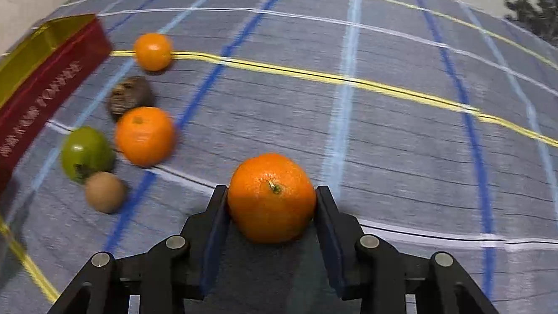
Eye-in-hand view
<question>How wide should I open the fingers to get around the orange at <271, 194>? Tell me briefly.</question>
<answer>roughly 3.7 cm</answer>
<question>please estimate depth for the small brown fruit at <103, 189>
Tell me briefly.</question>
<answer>11.4 cm.</answer>
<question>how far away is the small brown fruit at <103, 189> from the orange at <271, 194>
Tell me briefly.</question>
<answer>About 9.1 cm apart.</answer>
